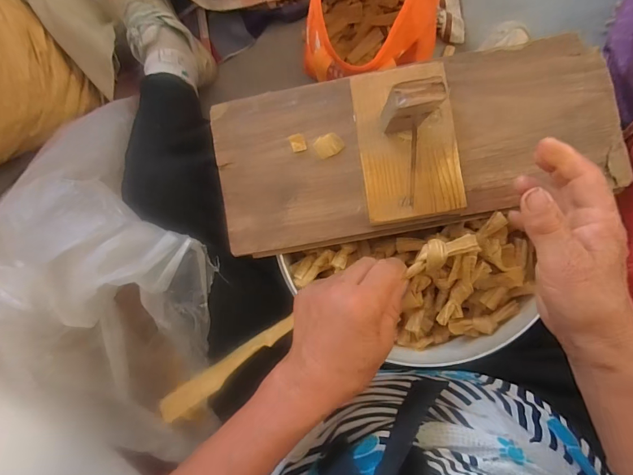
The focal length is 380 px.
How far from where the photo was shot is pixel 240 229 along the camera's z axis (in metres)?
0.381

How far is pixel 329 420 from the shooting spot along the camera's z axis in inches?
13.11

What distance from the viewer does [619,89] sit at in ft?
1.870

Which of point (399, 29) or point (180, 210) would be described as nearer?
point (180, 210)

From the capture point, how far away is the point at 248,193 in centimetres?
38.5

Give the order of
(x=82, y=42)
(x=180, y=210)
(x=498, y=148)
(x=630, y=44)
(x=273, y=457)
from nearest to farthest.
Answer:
(x=273, y=457) < (x=498, y=148) < (x=180, y=210) < (x=630, y=44) < (x=82, y=42)

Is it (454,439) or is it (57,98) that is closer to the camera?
(454,439)

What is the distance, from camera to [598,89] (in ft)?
1.102

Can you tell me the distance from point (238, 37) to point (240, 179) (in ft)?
1.487

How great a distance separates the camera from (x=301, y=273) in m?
0.391

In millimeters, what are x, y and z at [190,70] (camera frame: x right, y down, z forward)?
(-207, -275, 623)

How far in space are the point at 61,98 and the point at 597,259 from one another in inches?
32.31

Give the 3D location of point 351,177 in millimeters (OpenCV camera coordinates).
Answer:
(36, -60, 375)

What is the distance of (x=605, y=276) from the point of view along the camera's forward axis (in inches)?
9.25

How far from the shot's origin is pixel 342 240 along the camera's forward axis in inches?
14.78

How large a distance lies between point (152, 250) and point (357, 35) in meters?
0.496

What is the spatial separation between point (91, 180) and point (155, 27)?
0.343 meters

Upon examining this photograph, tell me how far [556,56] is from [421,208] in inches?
7.45

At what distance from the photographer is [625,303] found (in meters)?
0.239

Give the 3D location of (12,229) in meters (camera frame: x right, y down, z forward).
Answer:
(-0.291, -0.008, 0.370)

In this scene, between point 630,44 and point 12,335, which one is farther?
point 630,44

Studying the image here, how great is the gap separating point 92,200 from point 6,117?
342 millimetres

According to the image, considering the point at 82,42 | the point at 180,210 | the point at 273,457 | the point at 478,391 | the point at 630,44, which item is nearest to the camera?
the point at 273,457
